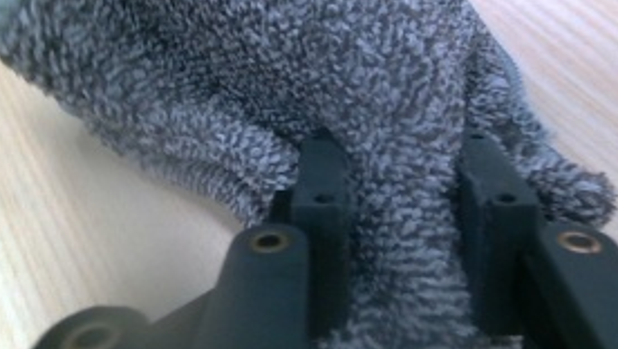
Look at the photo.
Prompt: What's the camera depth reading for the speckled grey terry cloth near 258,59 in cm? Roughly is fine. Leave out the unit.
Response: 9

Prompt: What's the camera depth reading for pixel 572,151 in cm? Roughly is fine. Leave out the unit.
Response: 11

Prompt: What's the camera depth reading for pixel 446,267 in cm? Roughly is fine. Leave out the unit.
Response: 8

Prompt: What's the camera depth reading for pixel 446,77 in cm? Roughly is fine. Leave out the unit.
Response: 9

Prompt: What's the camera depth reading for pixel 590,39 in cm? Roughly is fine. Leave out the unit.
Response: 13

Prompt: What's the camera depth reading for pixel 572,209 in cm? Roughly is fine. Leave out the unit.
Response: 9

